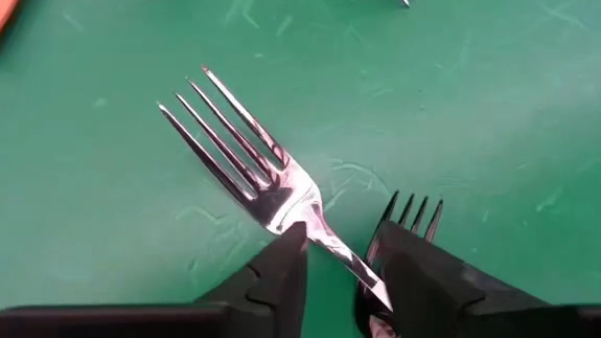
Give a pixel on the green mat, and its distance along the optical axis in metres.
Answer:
(518, 111), 0.150 metres

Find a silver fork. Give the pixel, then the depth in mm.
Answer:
(240,143), 137 mm

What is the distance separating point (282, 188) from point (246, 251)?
0.027 m

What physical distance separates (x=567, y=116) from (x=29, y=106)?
23.0 cm

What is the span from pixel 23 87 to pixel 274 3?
0.108m

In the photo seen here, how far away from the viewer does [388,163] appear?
0.140 metres

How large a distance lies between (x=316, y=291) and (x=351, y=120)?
0.230 feet

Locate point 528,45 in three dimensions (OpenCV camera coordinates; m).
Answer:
(0.110, -0.059, 0.159)

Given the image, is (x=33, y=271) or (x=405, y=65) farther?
(x=405, y=65)

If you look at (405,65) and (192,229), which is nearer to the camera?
(192,229)

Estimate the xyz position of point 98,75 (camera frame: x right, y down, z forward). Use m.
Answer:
(-0.082, -0.038, 0.141)

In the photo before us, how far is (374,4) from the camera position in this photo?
15.8 cm

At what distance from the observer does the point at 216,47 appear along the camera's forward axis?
14.7cm

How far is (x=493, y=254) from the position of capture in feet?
0.437

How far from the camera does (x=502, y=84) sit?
153 millimetres

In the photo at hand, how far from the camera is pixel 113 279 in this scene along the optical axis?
12.2 centimetres

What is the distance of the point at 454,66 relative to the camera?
153 mm

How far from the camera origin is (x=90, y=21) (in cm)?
14.6
